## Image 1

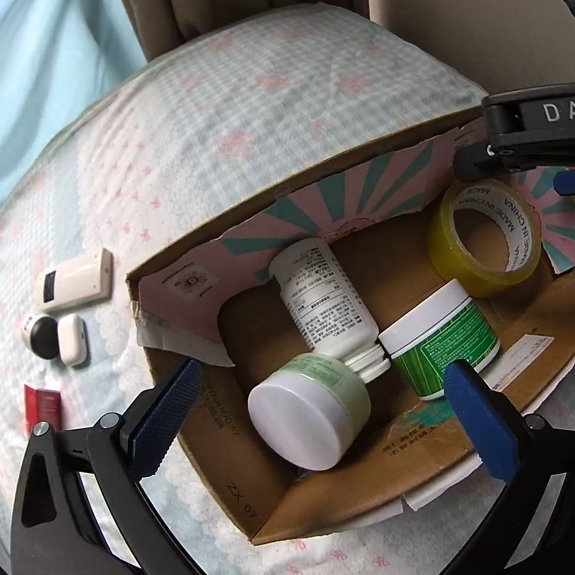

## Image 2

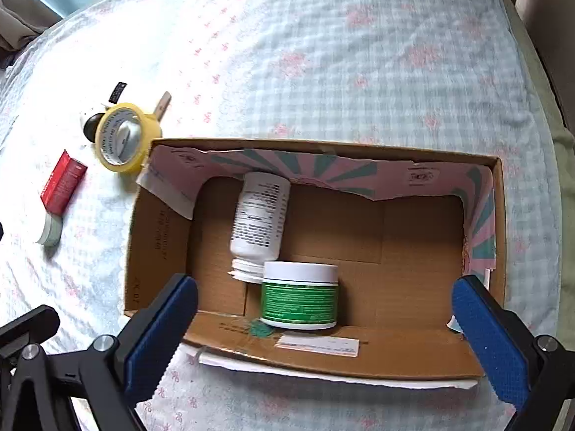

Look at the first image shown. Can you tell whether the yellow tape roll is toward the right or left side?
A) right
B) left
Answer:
A)
